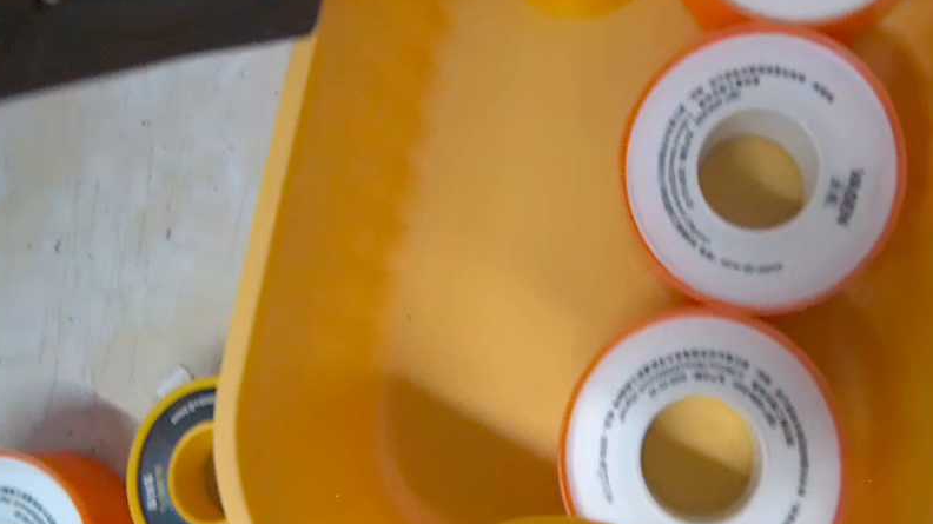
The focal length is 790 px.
Prompt: With the gripper at the image centre, which of its sides is more likely to bump the white-faced spools, left or right?
Response: right

Prompt: If you swept your gaze across the photo from one side edge to the other, which edge, right or left, should you start from to reach the white-faced spools as early as possible?
Response: right

